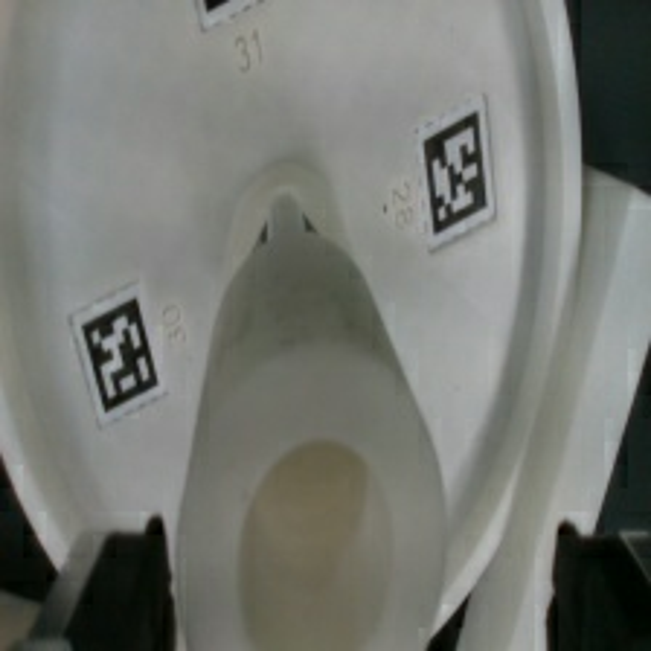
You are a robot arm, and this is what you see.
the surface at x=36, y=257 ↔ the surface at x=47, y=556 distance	7 cm
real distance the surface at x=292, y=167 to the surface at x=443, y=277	6 cm
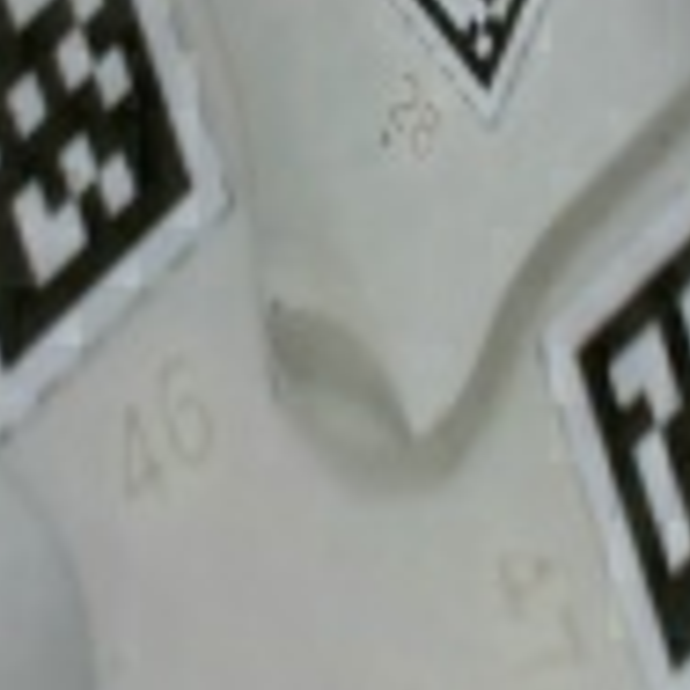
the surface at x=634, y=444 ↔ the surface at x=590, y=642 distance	1 cm
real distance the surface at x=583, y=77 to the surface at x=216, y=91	13 cm
